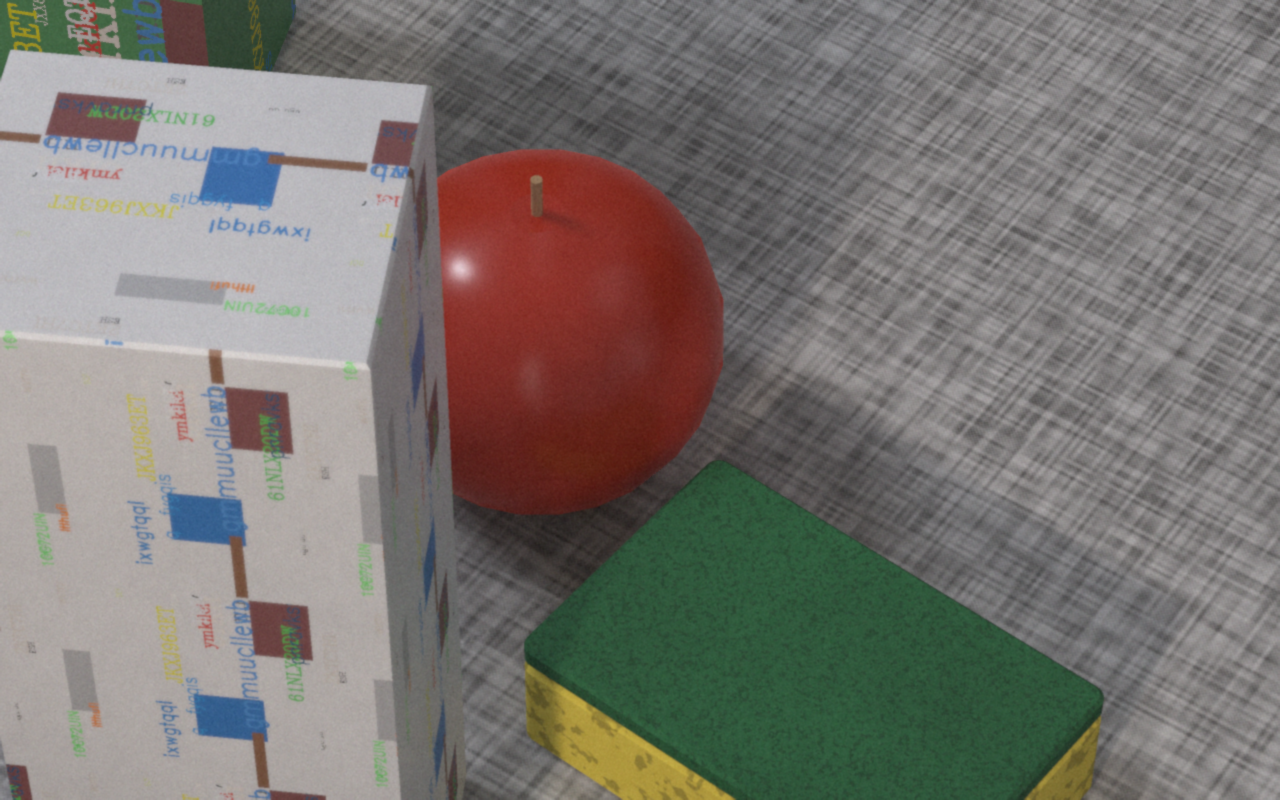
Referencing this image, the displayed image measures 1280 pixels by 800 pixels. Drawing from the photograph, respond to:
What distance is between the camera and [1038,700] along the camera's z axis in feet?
2.74

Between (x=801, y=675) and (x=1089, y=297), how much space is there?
0.16m

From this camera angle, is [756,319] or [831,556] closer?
[831,556]

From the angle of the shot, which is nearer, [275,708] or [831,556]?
[275,708]

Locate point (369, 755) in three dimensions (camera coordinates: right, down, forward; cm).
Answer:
(-5.0, 6.5, 74.6)

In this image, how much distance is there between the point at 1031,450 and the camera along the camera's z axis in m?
0.92

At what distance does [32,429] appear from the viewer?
687 mm

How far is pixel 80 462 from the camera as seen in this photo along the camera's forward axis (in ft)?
2.27

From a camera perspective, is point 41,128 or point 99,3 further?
point 99,3

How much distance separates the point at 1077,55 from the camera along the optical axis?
1.01 metres

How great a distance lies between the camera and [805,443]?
925 millimetres

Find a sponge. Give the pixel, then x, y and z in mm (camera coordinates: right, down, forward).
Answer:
(793, 670), at (32, 56, 841)

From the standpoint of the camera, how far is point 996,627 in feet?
2.79

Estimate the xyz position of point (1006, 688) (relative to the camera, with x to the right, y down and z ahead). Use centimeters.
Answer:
(7.6, 6.0, 83.8)

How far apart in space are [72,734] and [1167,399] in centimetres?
29.7

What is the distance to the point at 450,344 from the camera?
86.1cm

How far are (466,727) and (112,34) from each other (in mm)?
191

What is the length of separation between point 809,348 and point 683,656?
12.4 cm
